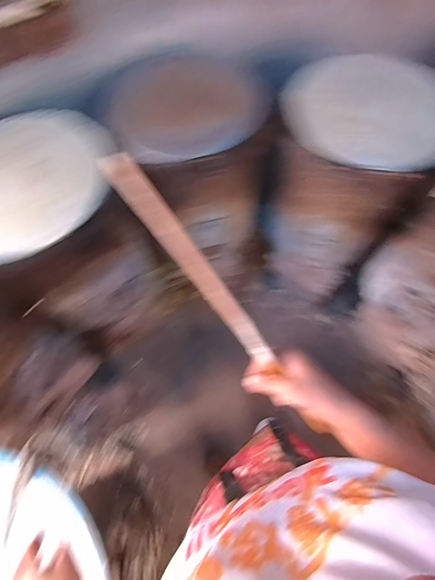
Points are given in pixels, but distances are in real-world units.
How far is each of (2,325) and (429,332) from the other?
43.56 inches

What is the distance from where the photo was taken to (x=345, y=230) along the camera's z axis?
0.932m

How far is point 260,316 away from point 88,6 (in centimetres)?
122.4

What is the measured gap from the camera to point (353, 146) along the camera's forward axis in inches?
28.82

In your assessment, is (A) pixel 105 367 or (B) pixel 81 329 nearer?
(B) pixel 81 329

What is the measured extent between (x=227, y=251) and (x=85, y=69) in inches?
25.76

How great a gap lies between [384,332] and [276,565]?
98.8 cm

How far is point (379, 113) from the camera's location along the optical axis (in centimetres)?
73.5

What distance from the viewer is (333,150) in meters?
0.734

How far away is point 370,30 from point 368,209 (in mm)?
708

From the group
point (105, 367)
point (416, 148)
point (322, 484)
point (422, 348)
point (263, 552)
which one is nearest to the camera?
point (263, 552)

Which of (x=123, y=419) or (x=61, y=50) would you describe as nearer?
(x=61, y=50)

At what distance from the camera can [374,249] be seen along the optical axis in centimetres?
103.5

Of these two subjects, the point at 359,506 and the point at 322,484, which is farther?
the point at 322,484

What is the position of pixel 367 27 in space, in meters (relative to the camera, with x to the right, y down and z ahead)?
(0.496, -0.876, 1.060)

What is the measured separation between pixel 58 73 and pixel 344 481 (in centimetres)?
103.4

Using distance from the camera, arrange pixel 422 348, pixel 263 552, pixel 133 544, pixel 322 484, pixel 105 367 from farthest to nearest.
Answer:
pixel 105 367, pixel 422 348, pixel 133 544, pixel 322 484, pixel 263 552

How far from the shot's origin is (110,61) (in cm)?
82.7

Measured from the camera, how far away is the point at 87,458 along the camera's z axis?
46.66 inches

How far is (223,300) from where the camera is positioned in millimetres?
380

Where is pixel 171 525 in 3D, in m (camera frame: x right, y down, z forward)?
(-0.171, 0.853, 1.180)

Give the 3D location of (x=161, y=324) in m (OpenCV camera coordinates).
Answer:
(-0.250, 0.150, 1.400)

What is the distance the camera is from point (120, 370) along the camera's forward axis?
4.322 feet
